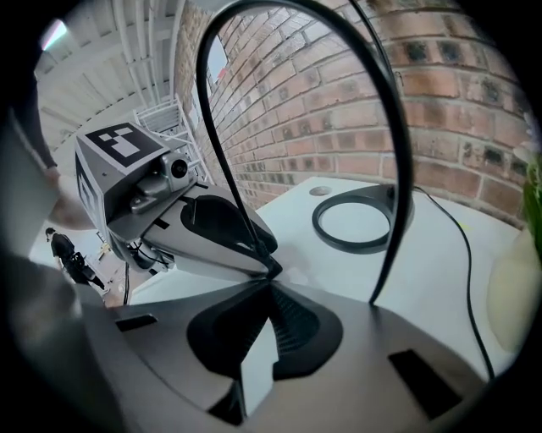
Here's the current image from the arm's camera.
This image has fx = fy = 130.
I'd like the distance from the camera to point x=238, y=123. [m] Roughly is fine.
approx. 0.56 m
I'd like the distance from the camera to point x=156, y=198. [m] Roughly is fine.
approx. 0.08 m
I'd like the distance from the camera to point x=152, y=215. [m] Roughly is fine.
approx. 0.07 m
